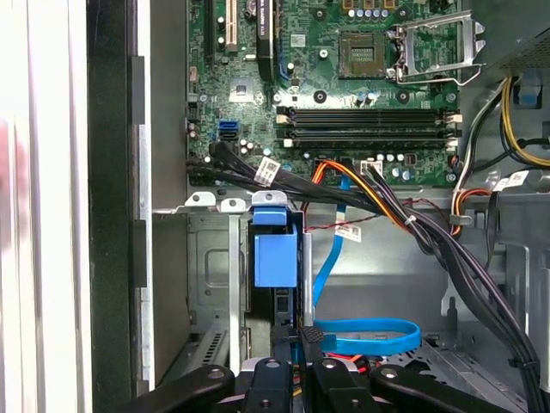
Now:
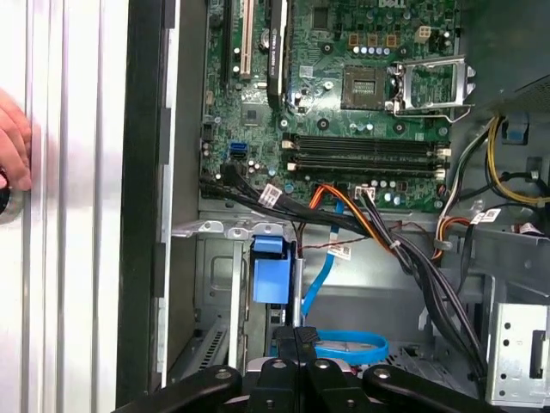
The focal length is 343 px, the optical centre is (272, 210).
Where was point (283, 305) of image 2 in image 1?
[291, 289]
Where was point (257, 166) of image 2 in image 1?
[250, 146]
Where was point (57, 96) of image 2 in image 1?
[24, 84]
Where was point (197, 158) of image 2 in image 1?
[182, 140]
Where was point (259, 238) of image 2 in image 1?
[259, 210]
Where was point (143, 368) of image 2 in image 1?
[125, 376]
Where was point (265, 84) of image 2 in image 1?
[253, 56]
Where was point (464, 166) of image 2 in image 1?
[476, 134]
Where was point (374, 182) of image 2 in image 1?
[380, 156]
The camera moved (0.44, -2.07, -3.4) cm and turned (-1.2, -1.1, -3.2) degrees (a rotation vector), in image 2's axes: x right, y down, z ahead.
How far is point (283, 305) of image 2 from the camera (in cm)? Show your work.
Same point in image 1: (291, 289)
Lens distortion: small
With the camera's turn undone = (291, 289) rotated by (1.2, 1.1, 3.2) degrees = (293, 283)
Parallax in y = 283 - 305 = -22 px
Pixels from centre = 283 - 210 = 73 px
Depth = (focal length × move down - pixels from centre × move ahead) / parallax = (343 × (-2.07) - 73 × (-3.4)) / (-22) = (-710.01 - (-248.2)) / (-22) = -461.81 / (-22) = 21.0 cm
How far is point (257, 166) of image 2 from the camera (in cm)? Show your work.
Same point in image 1: (250, 146)
Lens distortion: small
With the camera's turn undone = (250, 146) rotated by (1.2, 1.1, 3.2) degrees = (260, 138)
Parallax in y = 138 - 166 = -28 px
Pixels from centre = 138 - 210 = -72 px
Depth = (focal length × move down - pixels from centre × move ahead) / parallax = (343 × (-2.07) - (-72) × (-3.4)) / (-28) = (-710.01 - 244.8) / (-28) = -954.81 / (-28) = 34.1 cm
